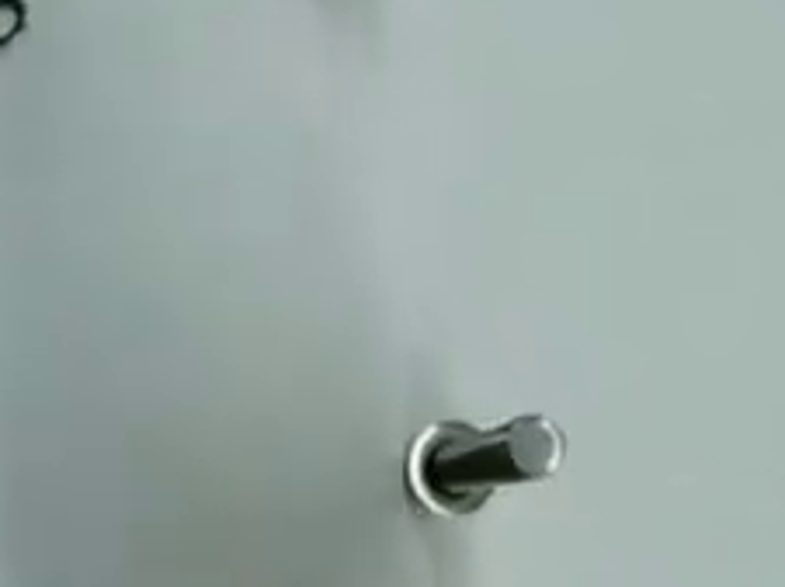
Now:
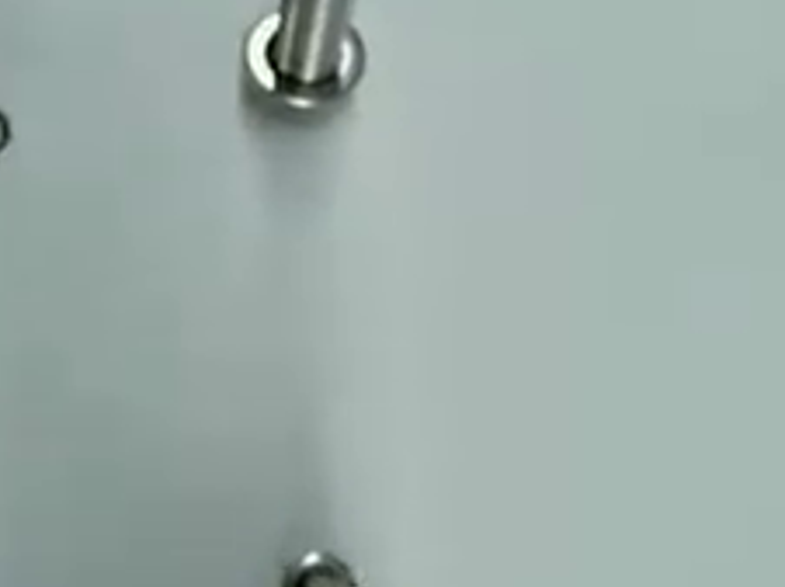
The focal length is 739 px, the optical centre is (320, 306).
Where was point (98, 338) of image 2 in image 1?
[146, 203]
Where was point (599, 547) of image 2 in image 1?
[739, 386]
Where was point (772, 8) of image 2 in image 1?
out of view
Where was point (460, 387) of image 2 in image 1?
[562, 217]
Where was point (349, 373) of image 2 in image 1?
[437, 210]
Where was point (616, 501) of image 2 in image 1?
[748, 334]
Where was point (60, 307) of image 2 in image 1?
[99, 176]
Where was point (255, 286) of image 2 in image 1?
[318, 129]
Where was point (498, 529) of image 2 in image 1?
[630, 373]
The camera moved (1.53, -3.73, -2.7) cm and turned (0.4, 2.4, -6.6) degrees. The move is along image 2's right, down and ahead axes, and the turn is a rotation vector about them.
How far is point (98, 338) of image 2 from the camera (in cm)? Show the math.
In image 1: (146, 203)
Lens distortion: small
With the camera's turn undone = (146, 203) rotated by (-0.4, -2.4, 6.6) degrees = (126, 186)
Disparity in y = 186 - 338 = -152 px
Pixels from centre = 186 - 306 = -120 px
Depth = (focal length · move down - pixels from centre · move ahead) / disparity = (739 · (-3.73) - (-120) · (-2.7)) / (-152) = (-2756.47 - 324) / (-152) = -3080.47 / (-152) = 20.3 cm
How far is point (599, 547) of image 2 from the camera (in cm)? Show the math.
In image 1: (739, 386)
Lens distortion: too large to triangulate
Estimated depth ≈ 19.8 cm
